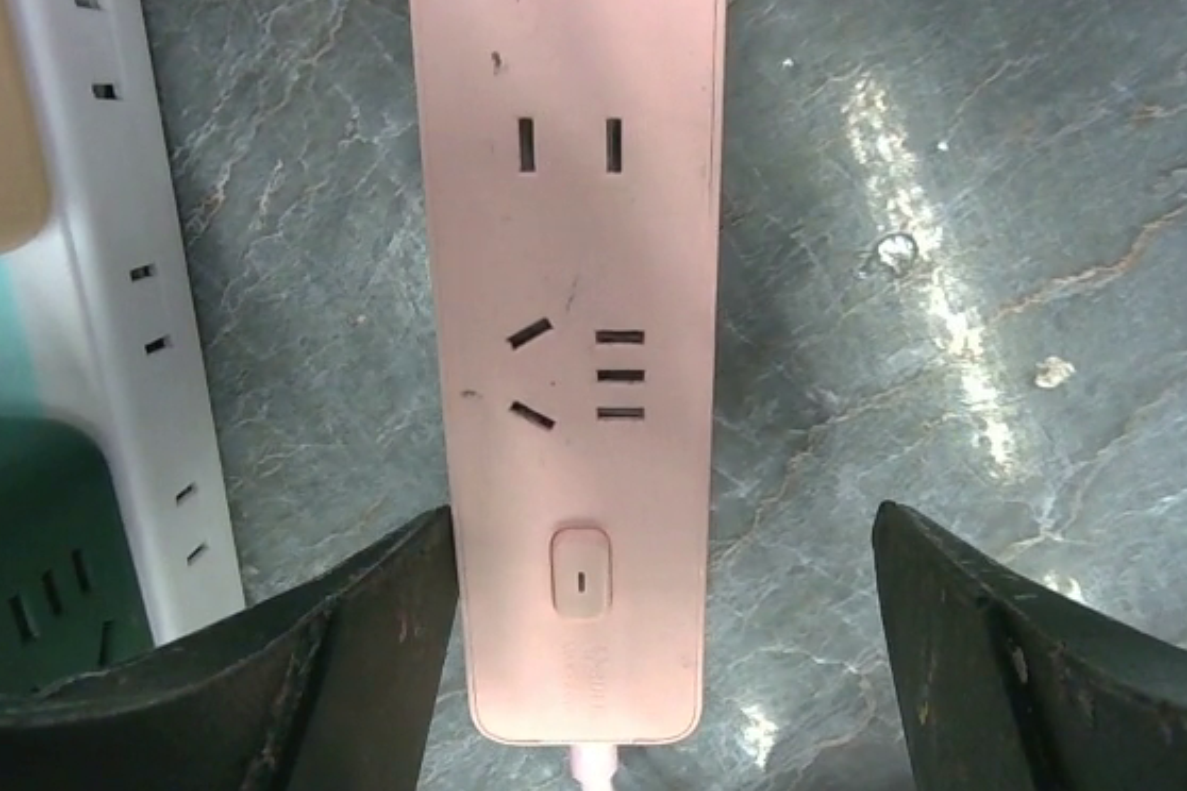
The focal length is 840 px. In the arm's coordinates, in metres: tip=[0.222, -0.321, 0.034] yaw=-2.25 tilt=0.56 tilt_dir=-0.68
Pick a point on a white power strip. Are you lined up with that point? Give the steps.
White power strip: pixel (90, 324)
Spot straight below the gripper: (666, 528)
Offset right in the image ≈ -0.091 m
Offset up in the image ≈ 0.038 m
Image right, in the arm's axes = (cos(yaw), sin(yaw)) = (cos(-2.25), sin(-2.25)) = (-0.628, -0.778)
Image up, in the arm's axes = (-sin(yaw), cos(yaw)) = (0.778, -0.628)
Move = offset right × image right + offset up × image up = -0.091 × (-0.628, -0.778) + 0.038 × (0.778, -0.628) = (0.087, 0.047) m
Target = tip + move = (0.222, -0.321) + (0.087, 0.047) = (0.309, -0.274) m
Length of the move = √(0.087² + 0.047²) = 0.099 m
Lined up (within 0.02 m)? 0.099 ≥ 0.02, so no
